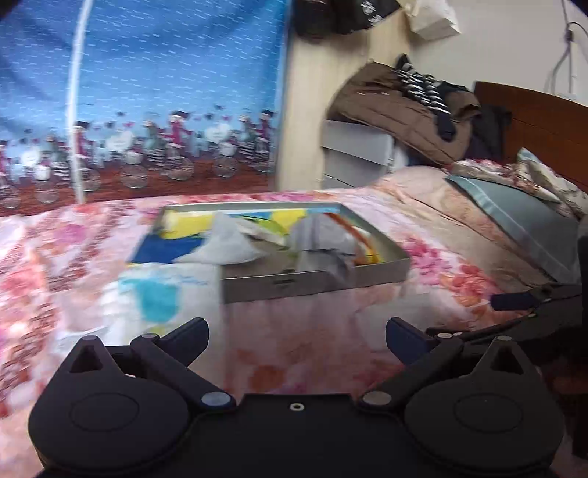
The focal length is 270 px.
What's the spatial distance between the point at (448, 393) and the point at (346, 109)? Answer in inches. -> I get 41.2 in.
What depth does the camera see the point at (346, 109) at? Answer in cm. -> Around 91.8 cm.
